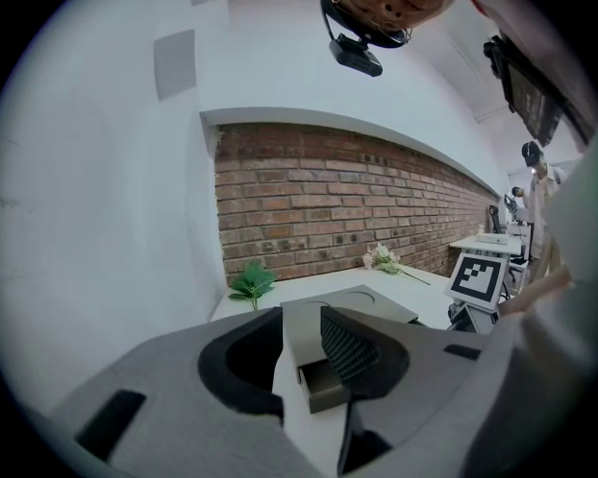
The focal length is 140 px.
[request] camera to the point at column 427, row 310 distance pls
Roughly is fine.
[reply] approx. 276 millimetres
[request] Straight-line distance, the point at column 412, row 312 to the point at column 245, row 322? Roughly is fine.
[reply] approx. 310 millimetres
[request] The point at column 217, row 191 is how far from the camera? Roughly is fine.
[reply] approx. 522 millimetres
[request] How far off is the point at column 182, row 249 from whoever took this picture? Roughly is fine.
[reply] approx. 315 millimetres
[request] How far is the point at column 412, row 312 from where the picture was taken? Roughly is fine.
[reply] approx. 224 millimetres
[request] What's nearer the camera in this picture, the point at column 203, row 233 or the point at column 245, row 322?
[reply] the point at column 245, row 322
